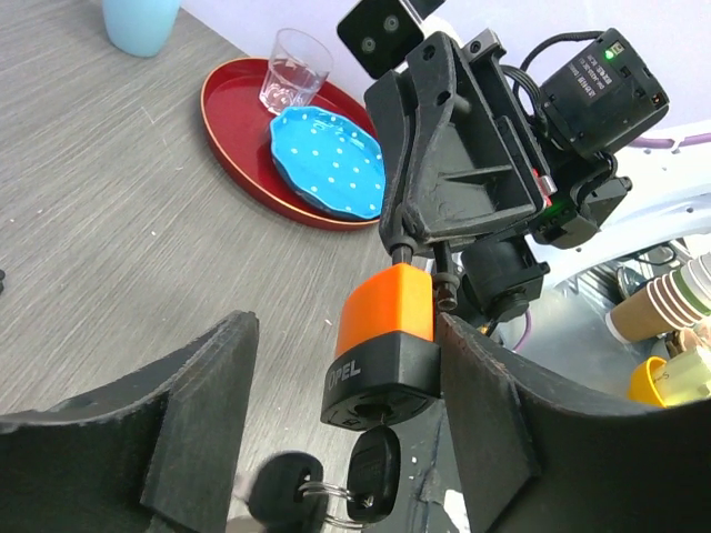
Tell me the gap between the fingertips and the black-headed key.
5.0 cm.

